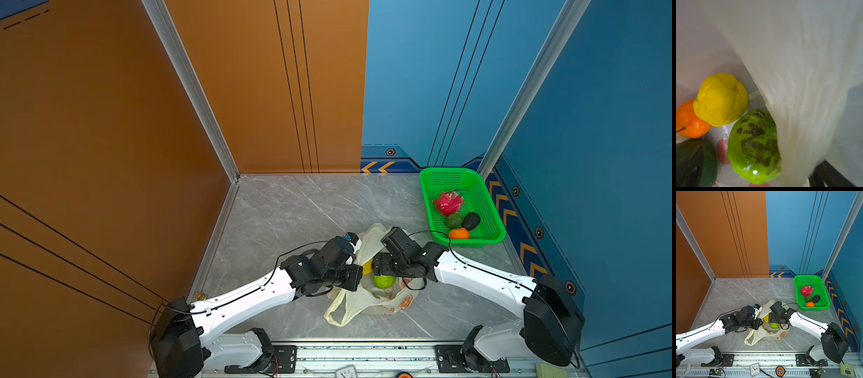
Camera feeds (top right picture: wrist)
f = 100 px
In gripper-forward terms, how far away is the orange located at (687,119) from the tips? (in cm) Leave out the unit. 6.6
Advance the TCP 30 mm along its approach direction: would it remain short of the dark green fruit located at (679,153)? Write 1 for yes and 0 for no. 1
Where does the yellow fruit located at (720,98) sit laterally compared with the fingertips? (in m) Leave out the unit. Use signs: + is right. -0.040
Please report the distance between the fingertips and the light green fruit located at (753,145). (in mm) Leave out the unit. 8
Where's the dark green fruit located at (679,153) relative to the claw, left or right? left
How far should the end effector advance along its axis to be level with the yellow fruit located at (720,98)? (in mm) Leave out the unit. 46
